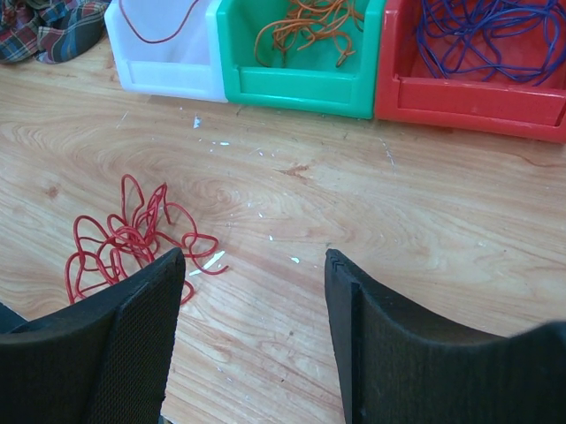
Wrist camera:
- What depth does the camera see the point at (317, 75) at?
- 26.7 cm
- What depth does the camera see the point at (270, 122) at?
- 32.4 cm
- What depth does the camera see the point at (305, 46) at?
- 33.3 cm
- What depth does the camera see the point at (483, 139) at?
- 26.1 cm
- What depth does the camera see the point at (256, 293) at?
- 27.5 cm
- What depth does the camera see the point at (328, 389) at?
- 23.8 cm
- Estimate the distance from the camera to the point at (111, 39).
- 33.3 cm
